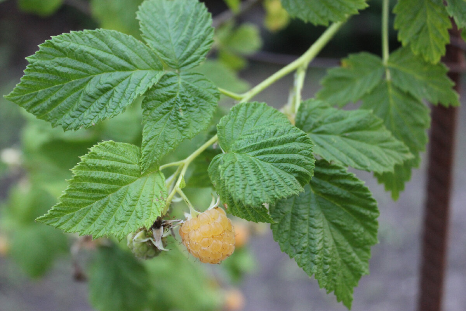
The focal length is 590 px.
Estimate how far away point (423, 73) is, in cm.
25.4
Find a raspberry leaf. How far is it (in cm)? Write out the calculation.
Location: (85, 77)
Edge pixels: (7, 98), (156, 58)
Apparent size = √((156 - 7)² + (98 - 58)²) = 154 px
Real size ≈ 5.4 cm
Distance = focal length × real size / apparent size = 590 × 5.4 / 154 = 20.7 cm
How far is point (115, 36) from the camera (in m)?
0.21
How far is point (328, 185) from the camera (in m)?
0.22
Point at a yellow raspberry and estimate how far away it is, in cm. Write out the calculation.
Location: (209, 236)
Edge pixels: (184, 222), (233, 249)
Apparent size = √((233 - 184)² + (249 - 222)²) = 56 px
Real size ≈ 1.9 cm
Distance = focal length × real size / apparent size = 590 × 1.9 / 56 = 20.0 cm
